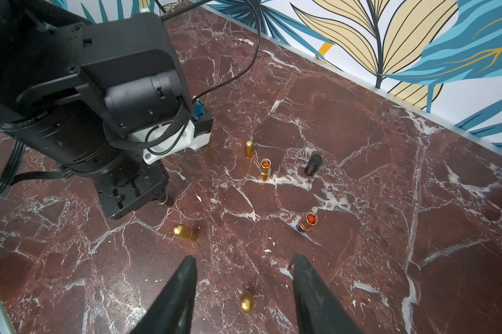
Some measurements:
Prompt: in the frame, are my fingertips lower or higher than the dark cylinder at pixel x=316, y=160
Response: Lower.

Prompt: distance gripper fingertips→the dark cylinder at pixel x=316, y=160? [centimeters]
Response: Approximately 28.1 centimeters.

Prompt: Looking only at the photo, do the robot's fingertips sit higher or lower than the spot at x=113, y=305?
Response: Higher.

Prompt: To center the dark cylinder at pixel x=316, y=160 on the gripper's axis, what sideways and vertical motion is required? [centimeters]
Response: Right by 12.1 centimeters, then down by 8.4 centimeters.

